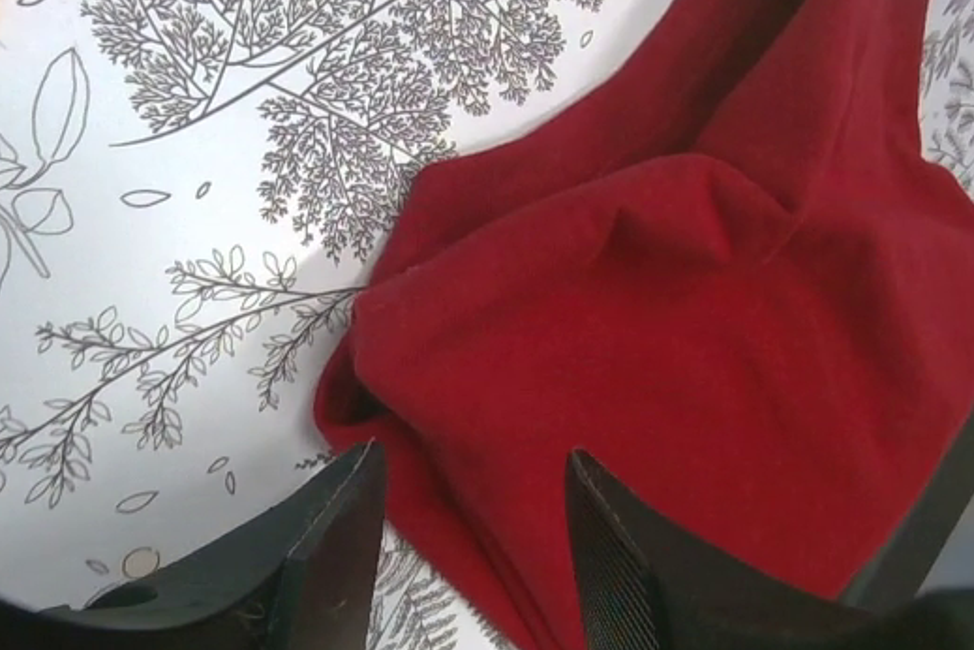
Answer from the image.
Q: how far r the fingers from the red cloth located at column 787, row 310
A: About 120 mm
